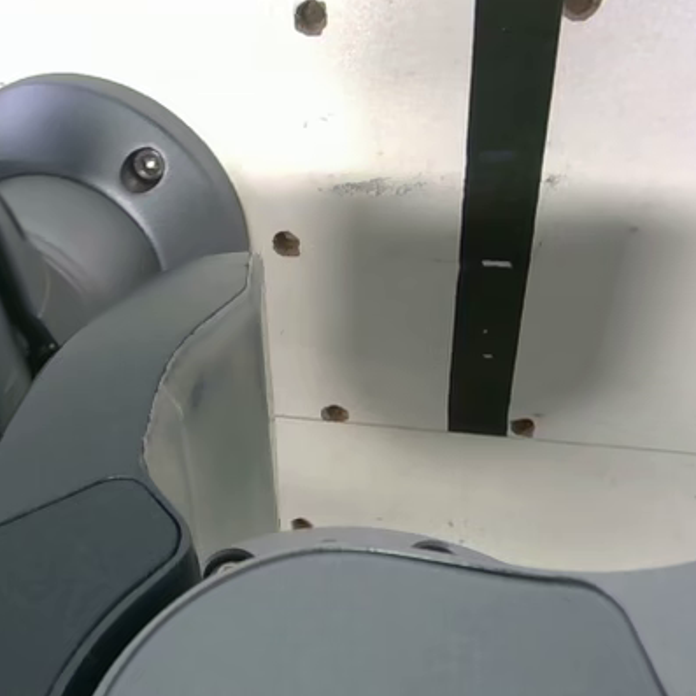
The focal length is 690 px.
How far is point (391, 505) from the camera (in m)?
0.270
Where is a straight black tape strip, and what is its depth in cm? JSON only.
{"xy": [518, 7], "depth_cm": 16.3}
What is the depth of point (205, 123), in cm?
19.7
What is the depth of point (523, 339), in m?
0.214
